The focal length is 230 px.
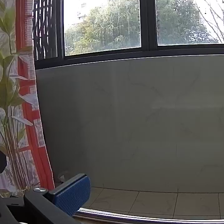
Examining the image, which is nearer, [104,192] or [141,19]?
[141,19]

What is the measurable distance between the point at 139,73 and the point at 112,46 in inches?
14.70

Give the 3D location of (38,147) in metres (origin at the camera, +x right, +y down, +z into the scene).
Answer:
(-0.391, 0.177, 1.171)

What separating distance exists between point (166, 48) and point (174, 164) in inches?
32.03

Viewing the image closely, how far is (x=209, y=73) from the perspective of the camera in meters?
1.362

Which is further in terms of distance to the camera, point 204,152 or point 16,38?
point 204,152

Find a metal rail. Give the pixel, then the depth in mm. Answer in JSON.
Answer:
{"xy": [165, 220], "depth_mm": 589}

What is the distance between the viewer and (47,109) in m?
1.882

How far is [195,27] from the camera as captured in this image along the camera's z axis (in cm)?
148.6

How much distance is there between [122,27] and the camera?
169.4cm

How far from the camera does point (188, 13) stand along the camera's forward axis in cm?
148.6

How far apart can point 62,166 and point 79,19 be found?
4.016ft

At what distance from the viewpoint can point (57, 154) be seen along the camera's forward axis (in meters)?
1.920

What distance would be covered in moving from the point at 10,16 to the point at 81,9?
0.934m

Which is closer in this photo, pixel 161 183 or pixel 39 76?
pixel 161 183

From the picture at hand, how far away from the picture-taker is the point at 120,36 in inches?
67.46

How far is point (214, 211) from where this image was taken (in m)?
1.298

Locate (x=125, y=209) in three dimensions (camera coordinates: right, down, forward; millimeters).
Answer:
(69, 663, 1507)
